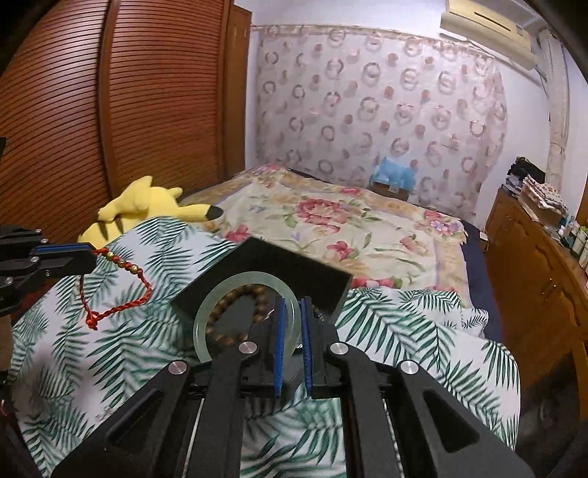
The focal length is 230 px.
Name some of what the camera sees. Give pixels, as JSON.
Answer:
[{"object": "bangle", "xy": [245, 294]}, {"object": "red cord bracelet", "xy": [121, 290]}]

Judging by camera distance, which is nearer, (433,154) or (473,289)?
(473,289)

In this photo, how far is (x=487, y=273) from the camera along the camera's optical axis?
75.1 cm

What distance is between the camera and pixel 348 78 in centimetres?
147.0

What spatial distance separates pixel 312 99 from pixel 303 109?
12.4 centimetres

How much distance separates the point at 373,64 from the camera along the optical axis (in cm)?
131.1

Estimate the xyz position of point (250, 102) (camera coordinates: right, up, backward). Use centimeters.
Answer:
(-42.9, 147.9, -192.8)

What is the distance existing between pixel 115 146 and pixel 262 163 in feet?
5.70

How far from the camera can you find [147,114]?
713 mm

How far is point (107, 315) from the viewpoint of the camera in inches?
8.26

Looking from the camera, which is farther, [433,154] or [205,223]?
[433,154]

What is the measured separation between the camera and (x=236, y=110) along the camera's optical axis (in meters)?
1.81

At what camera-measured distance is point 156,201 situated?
629 mm

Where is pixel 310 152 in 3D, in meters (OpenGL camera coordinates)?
(0.165, 0.894, -1.981)

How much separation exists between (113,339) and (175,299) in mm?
121

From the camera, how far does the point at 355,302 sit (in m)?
0.26

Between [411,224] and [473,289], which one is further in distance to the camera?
[411,224]

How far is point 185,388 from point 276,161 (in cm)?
232.3
